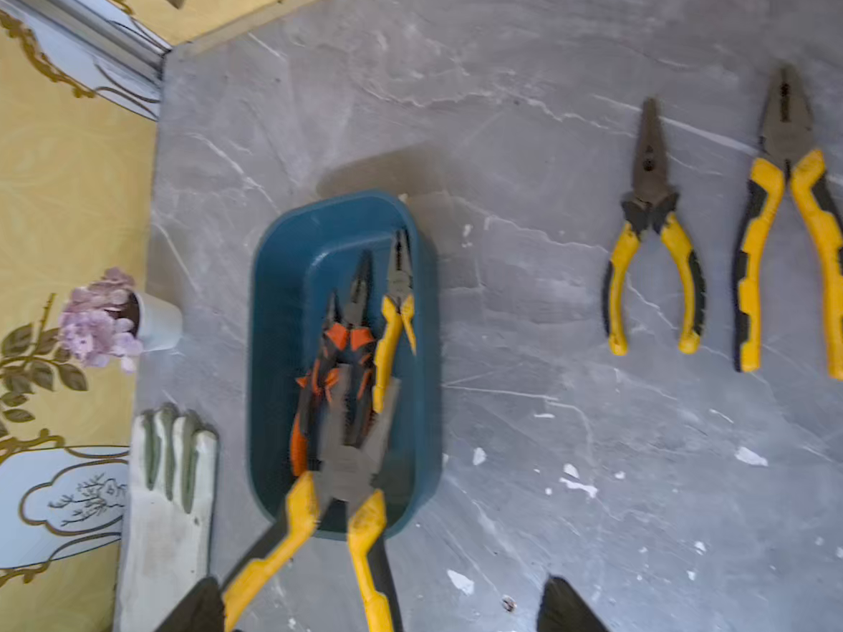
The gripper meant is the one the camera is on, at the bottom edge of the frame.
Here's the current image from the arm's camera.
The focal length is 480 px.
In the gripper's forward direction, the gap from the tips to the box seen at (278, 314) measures 33.8 centimeters.
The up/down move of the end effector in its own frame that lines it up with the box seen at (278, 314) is 9.8 centimeters down.
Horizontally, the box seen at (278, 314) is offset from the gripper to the left.
